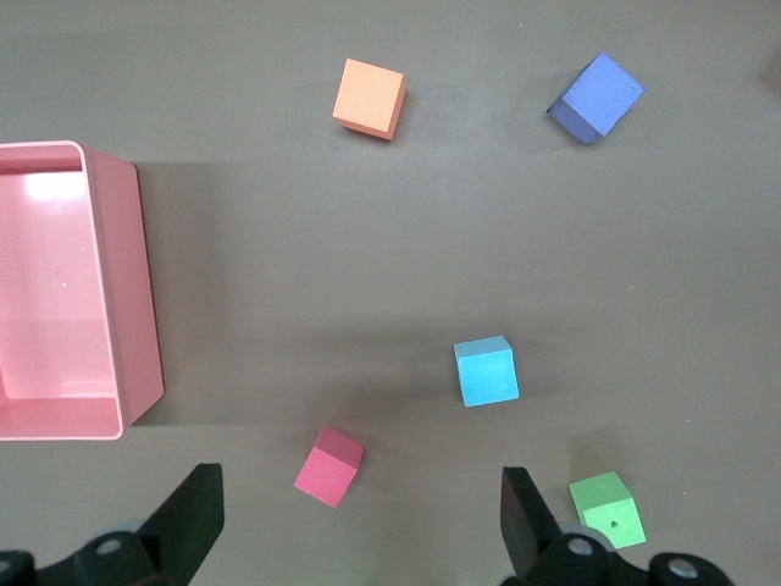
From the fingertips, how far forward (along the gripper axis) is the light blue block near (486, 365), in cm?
approximately 36.1 cm
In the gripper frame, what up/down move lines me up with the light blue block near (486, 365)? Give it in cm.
4.4 cm down
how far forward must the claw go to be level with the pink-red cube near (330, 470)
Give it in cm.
approximately 38.2 cm
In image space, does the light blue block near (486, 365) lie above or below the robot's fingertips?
above
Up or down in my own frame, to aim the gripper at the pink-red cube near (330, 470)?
down
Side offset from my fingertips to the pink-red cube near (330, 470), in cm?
6.7 cm left
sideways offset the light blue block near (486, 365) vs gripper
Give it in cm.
11.2 cm right
